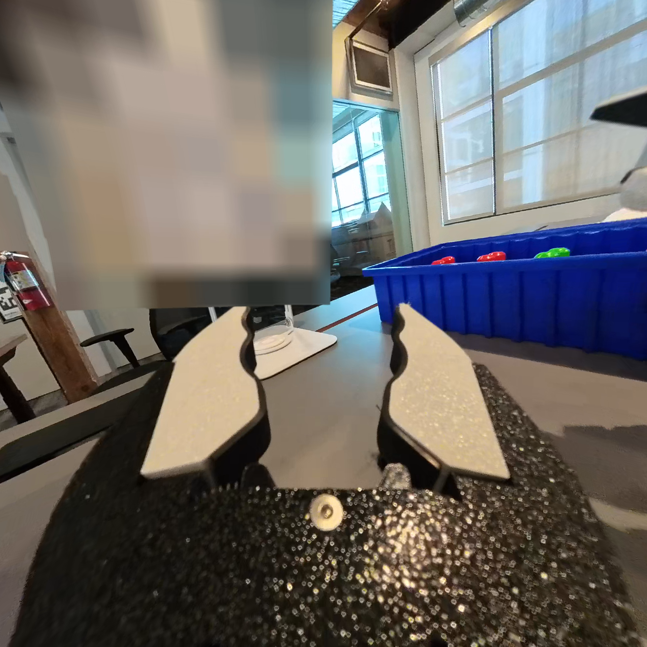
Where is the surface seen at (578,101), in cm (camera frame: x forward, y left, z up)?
(280.0, -262.6, 228.9)

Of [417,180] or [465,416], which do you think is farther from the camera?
[417,180]

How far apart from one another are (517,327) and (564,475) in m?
0.324

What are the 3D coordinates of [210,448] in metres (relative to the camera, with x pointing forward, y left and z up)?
(0.064, 0.027, -0.029)

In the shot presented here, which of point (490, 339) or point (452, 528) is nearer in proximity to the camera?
point (452, 528)

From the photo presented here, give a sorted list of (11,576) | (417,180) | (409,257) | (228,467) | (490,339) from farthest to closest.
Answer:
(417,180) > (409,257) > (490,339) > (11,576) > (228,467)

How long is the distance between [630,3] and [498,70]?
1.034m

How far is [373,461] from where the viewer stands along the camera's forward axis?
206 mm

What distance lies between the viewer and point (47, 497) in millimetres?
242

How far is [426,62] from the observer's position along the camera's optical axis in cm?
358.5

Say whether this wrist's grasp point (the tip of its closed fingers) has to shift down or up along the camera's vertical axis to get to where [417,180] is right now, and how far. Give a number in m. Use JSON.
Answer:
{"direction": "up", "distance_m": 2.127}

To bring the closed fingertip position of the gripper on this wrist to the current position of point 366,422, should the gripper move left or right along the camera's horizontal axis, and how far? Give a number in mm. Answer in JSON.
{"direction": "right", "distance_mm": 40}

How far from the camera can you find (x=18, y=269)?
1640mm

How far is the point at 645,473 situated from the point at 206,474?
0.241 m

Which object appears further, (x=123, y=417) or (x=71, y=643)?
(x=123, y=417)

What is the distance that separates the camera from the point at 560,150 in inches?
118.39

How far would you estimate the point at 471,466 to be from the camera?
61mm

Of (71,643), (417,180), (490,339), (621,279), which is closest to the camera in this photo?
(71,643)

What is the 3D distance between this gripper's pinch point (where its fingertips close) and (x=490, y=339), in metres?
0.305

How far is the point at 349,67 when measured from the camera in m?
3.161

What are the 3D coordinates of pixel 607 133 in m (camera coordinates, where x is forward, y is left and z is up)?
(2.724, -2.849, 1.909)

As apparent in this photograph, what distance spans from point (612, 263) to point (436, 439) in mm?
293

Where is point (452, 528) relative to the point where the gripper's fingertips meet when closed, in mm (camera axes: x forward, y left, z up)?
(-96, -22, -45)

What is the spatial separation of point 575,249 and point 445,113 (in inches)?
175.86

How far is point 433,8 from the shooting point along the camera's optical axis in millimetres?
3043

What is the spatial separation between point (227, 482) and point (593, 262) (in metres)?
0.337

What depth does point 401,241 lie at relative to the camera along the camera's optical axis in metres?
4.359
